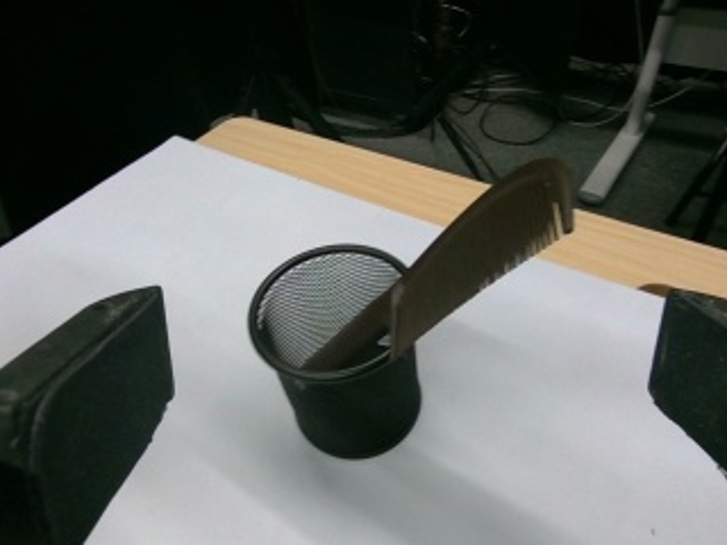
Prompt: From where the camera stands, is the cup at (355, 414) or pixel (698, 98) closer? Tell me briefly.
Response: That would be the cup at (355, 414).

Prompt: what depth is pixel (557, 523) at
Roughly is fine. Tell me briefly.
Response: Pixel (557, 523) sits about 26 cm away.

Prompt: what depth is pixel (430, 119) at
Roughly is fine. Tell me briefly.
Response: Estimated at 171 cm.

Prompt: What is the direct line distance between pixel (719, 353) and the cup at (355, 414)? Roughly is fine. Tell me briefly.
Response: 20 cm or so.

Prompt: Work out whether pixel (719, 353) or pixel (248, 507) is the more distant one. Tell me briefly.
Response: Pixel (248, 507).

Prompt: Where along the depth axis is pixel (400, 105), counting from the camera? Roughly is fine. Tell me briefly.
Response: Approximately 167 cm.

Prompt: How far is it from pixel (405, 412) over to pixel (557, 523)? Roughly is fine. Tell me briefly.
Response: About 10 cm, straight-line.

